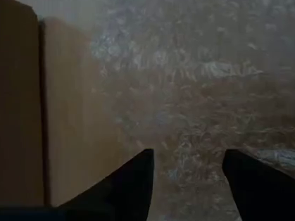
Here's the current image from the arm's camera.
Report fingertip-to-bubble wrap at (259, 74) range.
roughly 50 mm
